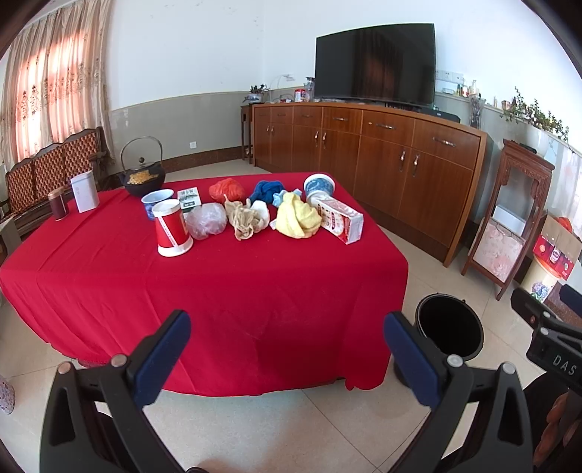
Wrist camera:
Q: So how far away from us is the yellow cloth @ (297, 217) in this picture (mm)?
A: 379
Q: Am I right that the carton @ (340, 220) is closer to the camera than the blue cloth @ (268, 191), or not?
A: Yep.
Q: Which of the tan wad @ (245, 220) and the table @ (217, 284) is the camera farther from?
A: tan wad
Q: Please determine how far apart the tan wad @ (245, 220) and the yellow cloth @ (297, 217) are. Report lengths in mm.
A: 88
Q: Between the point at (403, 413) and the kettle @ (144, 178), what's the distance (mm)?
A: 1048
